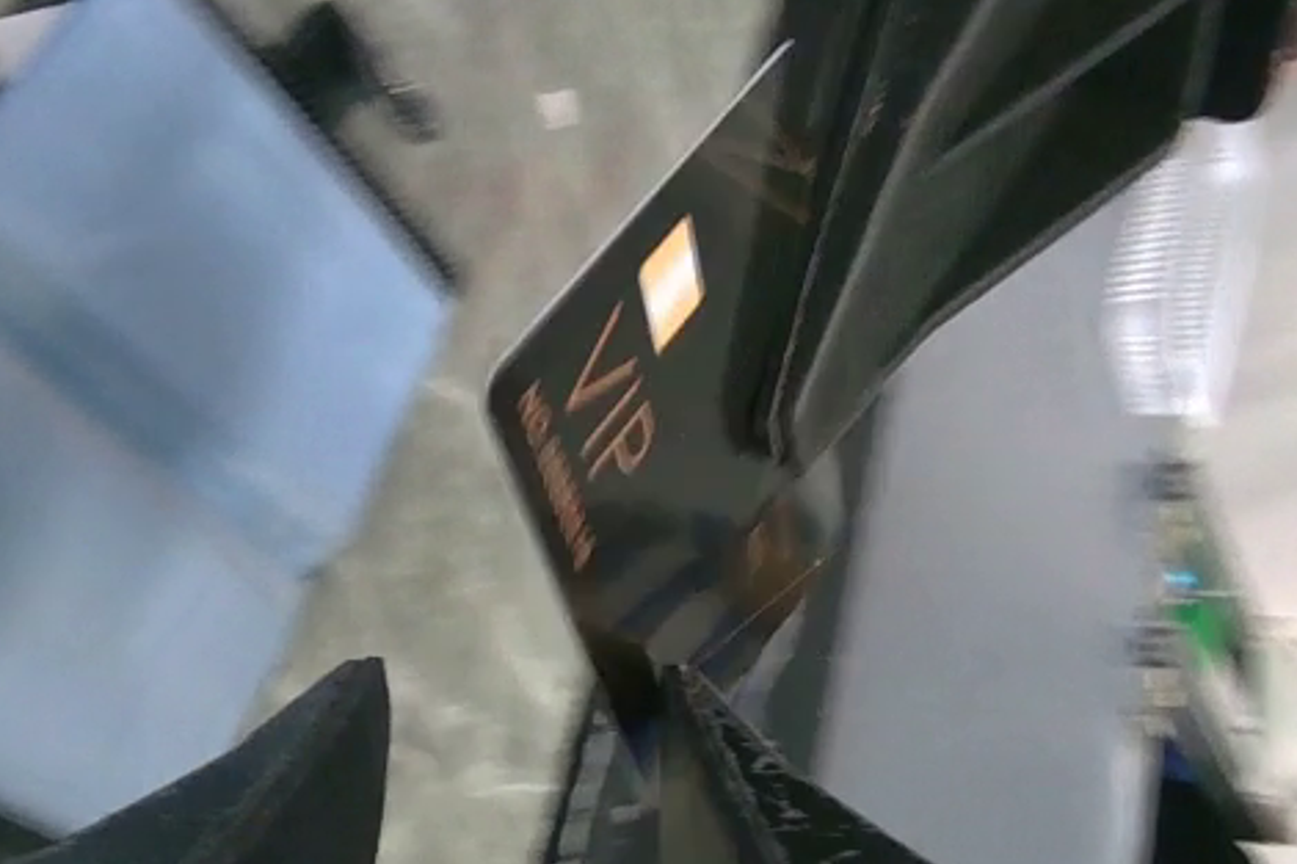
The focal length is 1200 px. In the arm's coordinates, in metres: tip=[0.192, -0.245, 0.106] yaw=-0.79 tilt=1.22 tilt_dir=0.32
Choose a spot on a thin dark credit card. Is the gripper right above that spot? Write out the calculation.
Thin dark credit card: pixel (682, 536)
Where the gripper would land: (113, 682)
Offset right in the picture ≈ 0.006 m
Offset up in the picture ≈ 0.019 m
Picture right, in the arm's axes = (cos(yaw), sin(yaw)) = (cos(-0.79), sin(-0.79)) = (0.704, -0.710)
Picture up, in the arm's axes = (-sin(yaw), cos(yaw)) = (0.710, 0.704)
Move = offset right × picture right + offset up × picture up = 0.006 × (0.704, -0.710) + 0.019 × (0.710, 0.704) = (0.018, 0.009) m
Goal = tip + move = (0.192, -0.245) + (0.018, 0.009) = (0.210, -0.236) m
Length of the move = √(0.018² + 0.009²) = 0.02012 m
Lined up (within 0.02 m)? 0.02012 ≥ 0.02, so no
